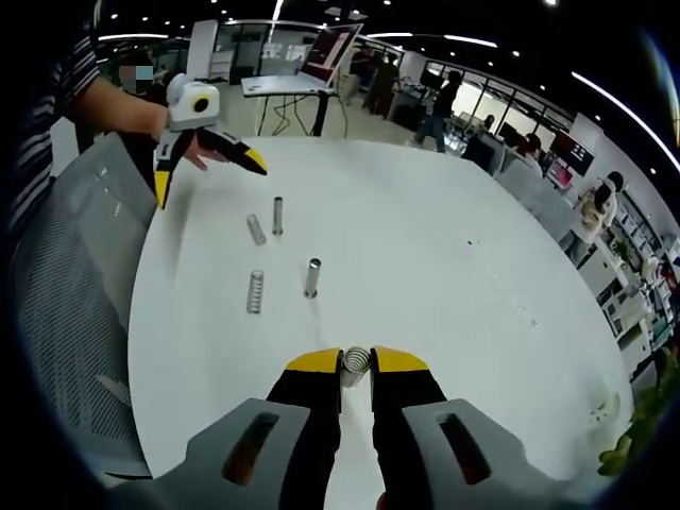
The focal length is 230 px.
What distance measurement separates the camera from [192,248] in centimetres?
26.0

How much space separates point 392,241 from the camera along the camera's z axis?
0.367 meters

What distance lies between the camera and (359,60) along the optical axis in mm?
3776

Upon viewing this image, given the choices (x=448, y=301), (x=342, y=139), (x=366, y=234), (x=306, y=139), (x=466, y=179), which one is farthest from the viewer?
(x=466, y=179)

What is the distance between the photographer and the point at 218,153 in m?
0.290

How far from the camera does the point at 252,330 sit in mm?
212

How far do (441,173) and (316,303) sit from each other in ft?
2.085

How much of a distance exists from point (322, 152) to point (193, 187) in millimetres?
341

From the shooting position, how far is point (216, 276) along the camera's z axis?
0.243 meters

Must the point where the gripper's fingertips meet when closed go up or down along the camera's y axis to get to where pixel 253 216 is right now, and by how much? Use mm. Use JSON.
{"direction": "up", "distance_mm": 114}

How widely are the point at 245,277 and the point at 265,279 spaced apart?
2.5cm

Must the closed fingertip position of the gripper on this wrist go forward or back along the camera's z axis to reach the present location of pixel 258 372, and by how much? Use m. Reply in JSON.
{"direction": "forward", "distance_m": 0.058}

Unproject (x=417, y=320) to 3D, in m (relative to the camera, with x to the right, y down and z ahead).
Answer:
(0.088, 0.089, 0.271)

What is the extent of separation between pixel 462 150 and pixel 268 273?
17.259 ft

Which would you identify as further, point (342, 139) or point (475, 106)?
point (475, 106)

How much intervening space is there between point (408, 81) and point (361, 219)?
5498mm

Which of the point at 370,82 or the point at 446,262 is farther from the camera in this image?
the point at 370,82

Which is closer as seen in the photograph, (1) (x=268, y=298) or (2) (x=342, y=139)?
(1) (x=268, y=298)

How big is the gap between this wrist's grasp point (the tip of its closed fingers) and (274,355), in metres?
0.117

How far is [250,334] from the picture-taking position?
20.9 cm

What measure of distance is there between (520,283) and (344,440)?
455 millimetres

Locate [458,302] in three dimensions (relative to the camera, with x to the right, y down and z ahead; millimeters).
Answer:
(167, 78, 309)

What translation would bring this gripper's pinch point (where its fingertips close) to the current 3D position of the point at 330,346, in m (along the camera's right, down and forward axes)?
(-0.023, 0.040, 0.097)

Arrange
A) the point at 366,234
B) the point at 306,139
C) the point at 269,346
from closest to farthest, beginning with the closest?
1. the point at 269,346
2. the point at 366,234
3. the point at 306,139

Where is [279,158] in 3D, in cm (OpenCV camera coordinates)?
(-16.3, -21.8, 48.3)

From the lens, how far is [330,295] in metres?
0.268

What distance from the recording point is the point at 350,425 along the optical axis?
0.167 meters
